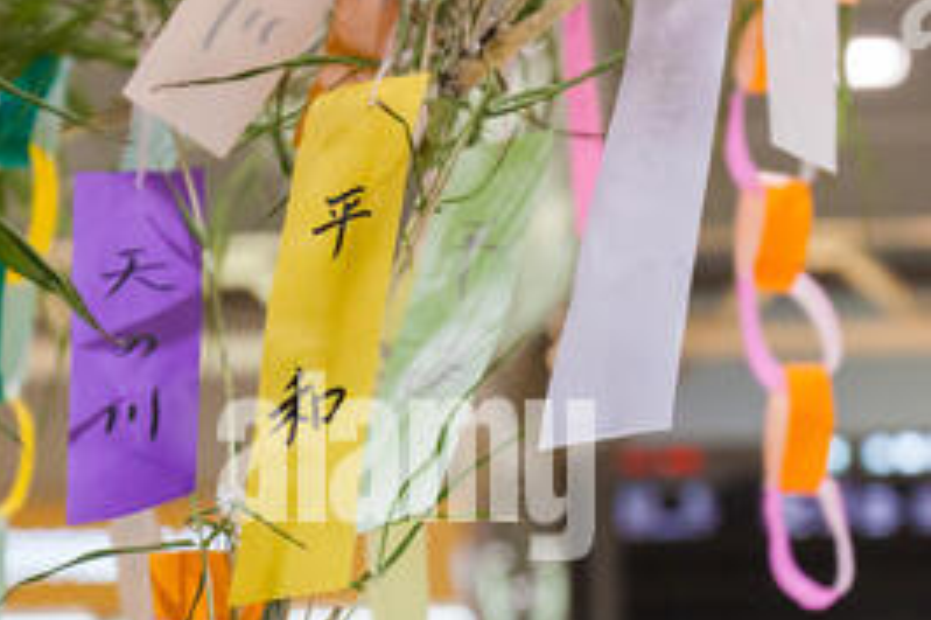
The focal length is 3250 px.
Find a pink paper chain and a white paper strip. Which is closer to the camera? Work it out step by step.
Pink paper chain: pixel (775, 383), depth ~ 160.1 cm
White paper strip: pixel (645, 204), depth ~ 136.8 cm
Comparison: 136.8 < 160.1
Closer: white paper strip
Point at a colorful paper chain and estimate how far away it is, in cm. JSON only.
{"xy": [782, 278], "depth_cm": 161.6}
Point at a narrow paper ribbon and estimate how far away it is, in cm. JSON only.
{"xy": [327, 341], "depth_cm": 130.6}
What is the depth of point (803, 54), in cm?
141.3
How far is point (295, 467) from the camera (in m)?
1.30
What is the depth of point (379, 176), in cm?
131.1
